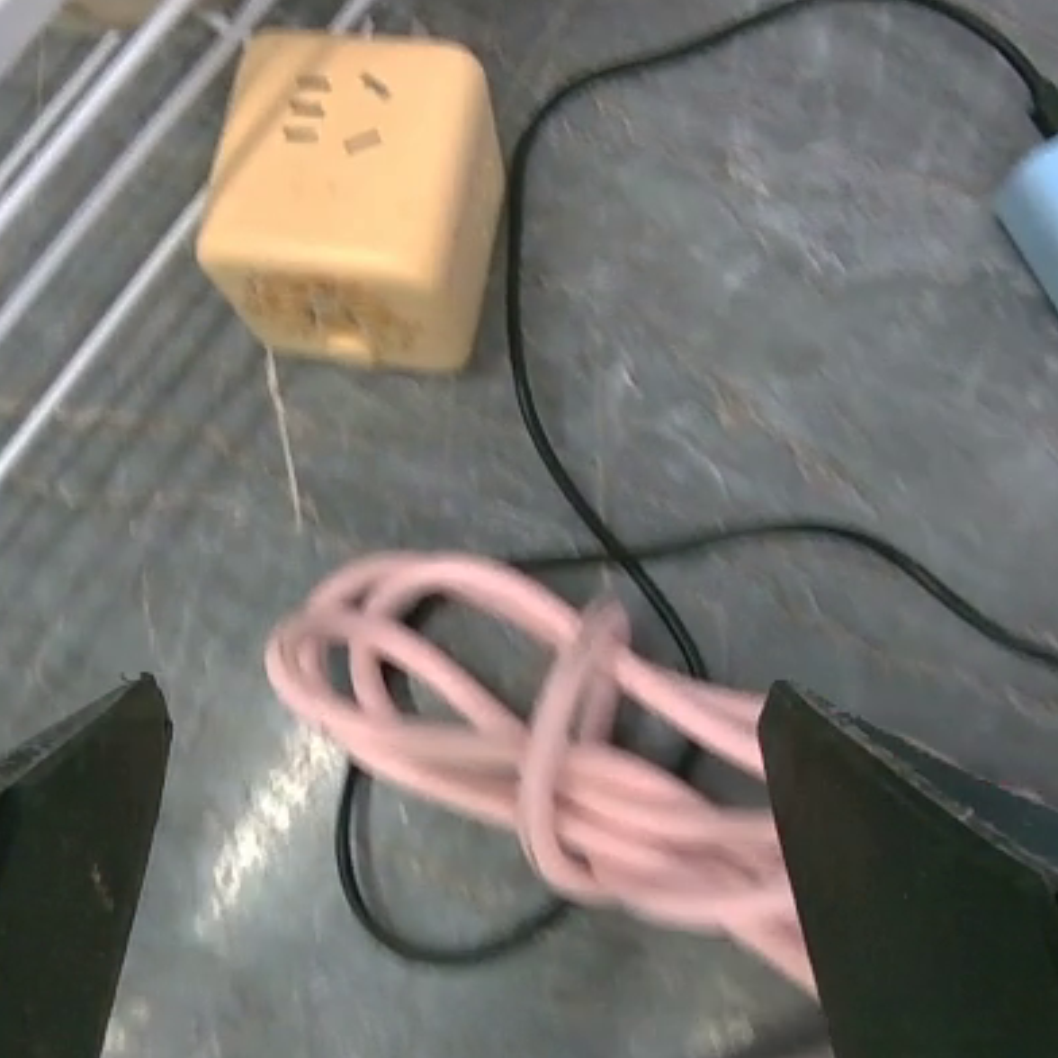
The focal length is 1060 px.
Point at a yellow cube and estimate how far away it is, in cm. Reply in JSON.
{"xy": [354, 206], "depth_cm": 22.3}
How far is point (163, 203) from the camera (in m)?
0.29
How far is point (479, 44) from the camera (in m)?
0.29
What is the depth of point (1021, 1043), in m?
0.08
